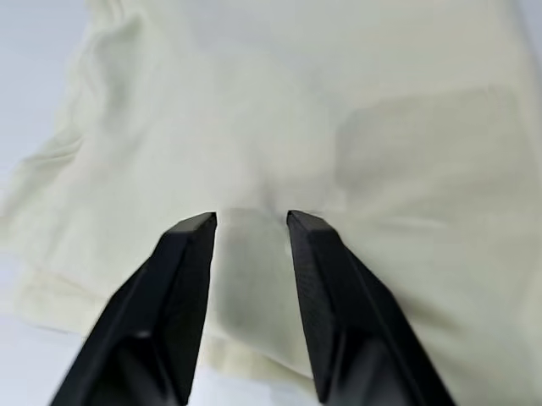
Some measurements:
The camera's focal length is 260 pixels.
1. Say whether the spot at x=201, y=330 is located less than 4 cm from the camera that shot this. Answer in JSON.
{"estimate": false}
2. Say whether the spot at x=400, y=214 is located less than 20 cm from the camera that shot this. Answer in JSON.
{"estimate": true}
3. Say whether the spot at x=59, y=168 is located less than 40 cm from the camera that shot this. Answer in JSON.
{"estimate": true}
